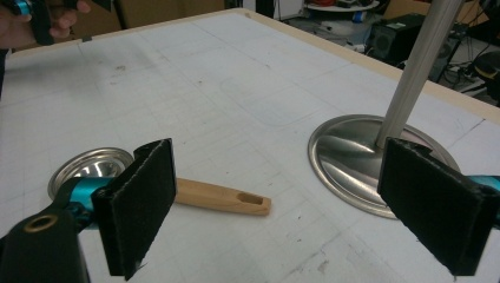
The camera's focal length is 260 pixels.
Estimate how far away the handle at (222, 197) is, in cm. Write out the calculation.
Physical size ≈ 1.9 cm
Opposite edges: (220, 210), (224, 187)
Size in the image = √((224 - 220)² + (210 - 187)²) = 23 px
Depth = focal length · physical size / size in the image = 260 · 1.9 / 23 = 21.5 cm
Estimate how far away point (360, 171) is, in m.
0.244
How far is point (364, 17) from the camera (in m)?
2.396
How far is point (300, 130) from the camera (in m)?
0.303
